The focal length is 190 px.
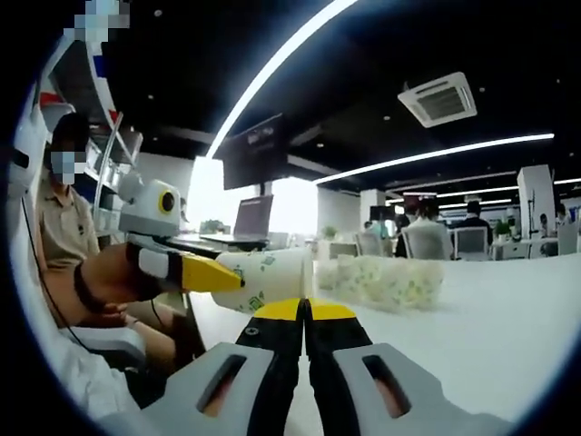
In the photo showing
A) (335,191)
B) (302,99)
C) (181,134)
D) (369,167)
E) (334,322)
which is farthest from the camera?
(335,191)

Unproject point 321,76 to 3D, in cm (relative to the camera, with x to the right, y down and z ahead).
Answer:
(29.2, -183.6, 212.4)

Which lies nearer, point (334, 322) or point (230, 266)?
point (334, 322)

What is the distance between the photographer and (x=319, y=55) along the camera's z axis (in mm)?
1762

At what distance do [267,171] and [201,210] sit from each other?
409.3 centimetres

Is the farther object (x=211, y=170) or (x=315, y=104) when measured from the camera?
(x=211, y=170)

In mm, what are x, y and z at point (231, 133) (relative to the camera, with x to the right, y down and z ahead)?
(-1487, -1712, 3706)

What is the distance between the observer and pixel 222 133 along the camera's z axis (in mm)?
3343

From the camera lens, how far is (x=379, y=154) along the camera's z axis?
402.9 centimetres

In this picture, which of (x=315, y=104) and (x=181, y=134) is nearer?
(x=315, y=104)

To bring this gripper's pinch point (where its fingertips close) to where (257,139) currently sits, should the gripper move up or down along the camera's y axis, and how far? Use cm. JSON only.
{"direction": "up", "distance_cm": 49.2}

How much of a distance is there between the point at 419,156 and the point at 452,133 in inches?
37.68

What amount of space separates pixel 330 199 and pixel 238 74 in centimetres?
436.9

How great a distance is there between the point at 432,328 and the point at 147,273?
38.4 centimetres

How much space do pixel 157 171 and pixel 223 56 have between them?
3523 mm

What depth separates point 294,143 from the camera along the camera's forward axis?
4.09m

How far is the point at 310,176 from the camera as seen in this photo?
544.0 centimetres

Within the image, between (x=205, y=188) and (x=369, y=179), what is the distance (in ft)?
15.02

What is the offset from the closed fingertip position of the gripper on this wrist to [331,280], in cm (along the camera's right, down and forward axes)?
(6.4, 10.6, 31.0)

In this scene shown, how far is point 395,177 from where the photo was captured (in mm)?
5043

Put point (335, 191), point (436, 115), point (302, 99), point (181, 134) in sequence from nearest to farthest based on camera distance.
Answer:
point (436, 115) → point (302, 99) → point (181, 134) → point (335, 191)

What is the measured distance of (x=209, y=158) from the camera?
14.868ft

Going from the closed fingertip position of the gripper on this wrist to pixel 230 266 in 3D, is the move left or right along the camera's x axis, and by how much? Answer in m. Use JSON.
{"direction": "left", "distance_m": 0.070}

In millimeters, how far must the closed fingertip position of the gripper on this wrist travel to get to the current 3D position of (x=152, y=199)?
197

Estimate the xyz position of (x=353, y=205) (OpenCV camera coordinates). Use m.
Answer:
(1.706, -0.223, 6.001)

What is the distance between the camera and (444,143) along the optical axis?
2.92 metres

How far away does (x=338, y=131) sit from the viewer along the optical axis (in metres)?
3.41
